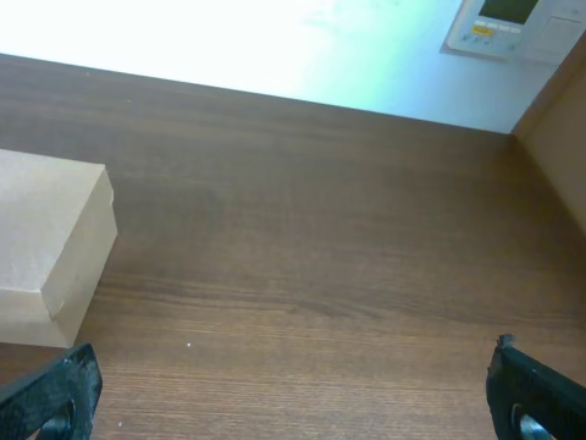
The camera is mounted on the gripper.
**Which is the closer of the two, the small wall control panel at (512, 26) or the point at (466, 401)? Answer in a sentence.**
That would be the point at (466, 401).

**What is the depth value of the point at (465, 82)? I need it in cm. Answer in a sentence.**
The camera is 69.3 cm from the point at (465, 82).

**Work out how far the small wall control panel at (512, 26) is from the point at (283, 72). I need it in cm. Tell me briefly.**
Straight line: 36.7 cm.

